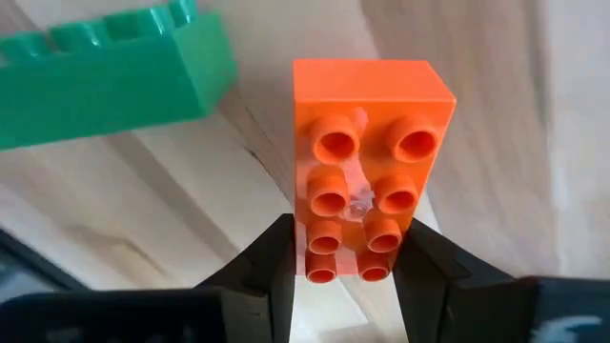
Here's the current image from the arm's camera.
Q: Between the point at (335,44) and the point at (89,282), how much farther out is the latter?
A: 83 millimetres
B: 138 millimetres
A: A
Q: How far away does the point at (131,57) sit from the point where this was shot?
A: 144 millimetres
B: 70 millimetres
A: B
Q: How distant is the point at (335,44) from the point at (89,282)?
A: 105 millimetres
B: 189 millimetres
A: B
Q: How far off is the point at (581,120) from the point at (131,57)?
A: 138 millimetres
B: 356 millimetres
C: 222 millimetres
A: A
